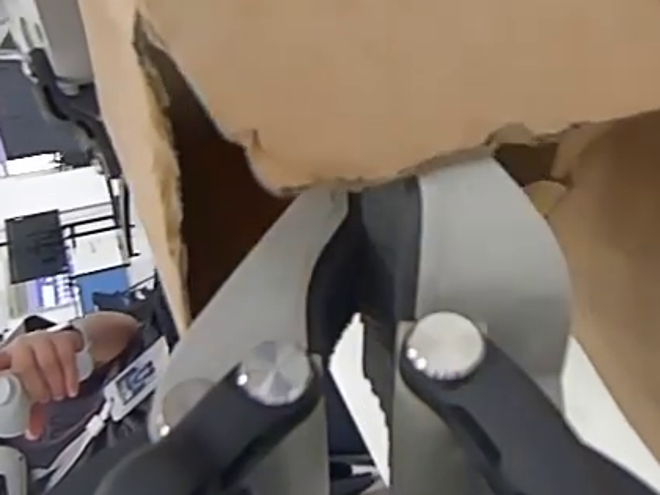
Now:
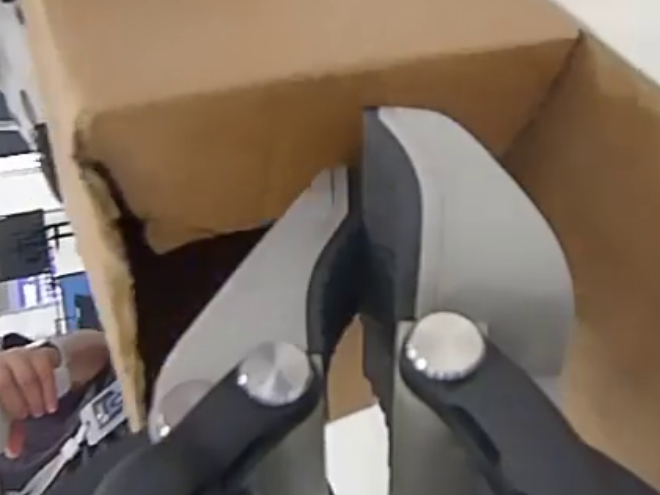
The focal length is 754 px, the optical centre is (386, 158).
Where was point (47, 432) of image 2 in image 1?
[71, 412]
